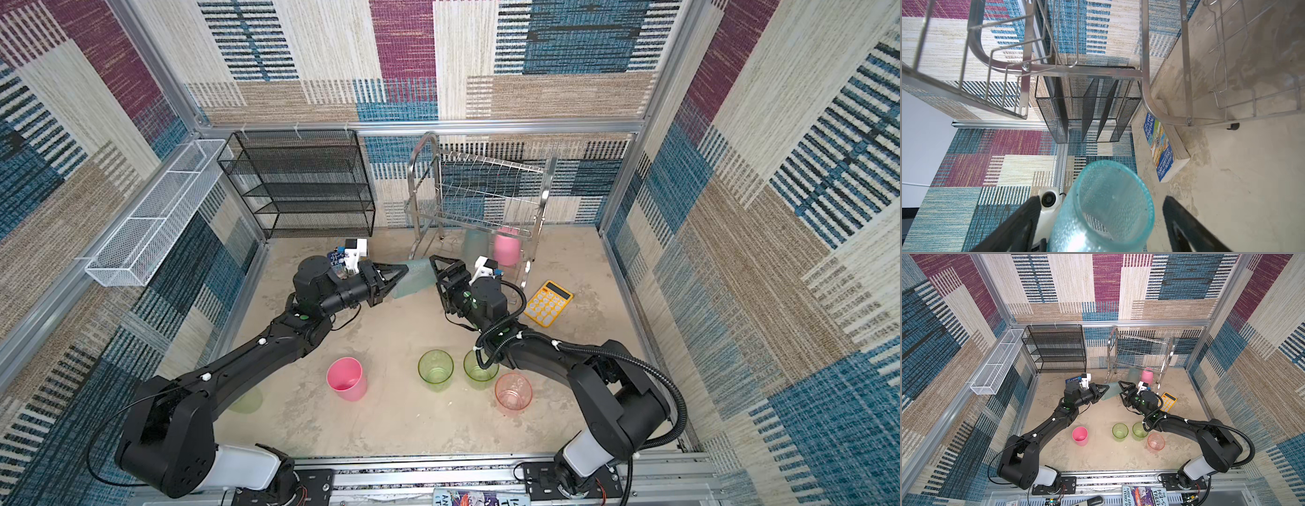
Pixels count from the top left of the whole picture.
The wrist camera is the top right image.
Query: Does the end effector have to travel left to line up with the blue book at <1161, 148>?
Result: Nope.
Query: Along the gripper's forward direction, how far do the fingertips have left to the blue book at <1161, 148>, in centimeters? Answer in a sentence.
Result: Along the tool axis, the blue book at <1161, 148> sits beyond the tool tip by 26.3cm.
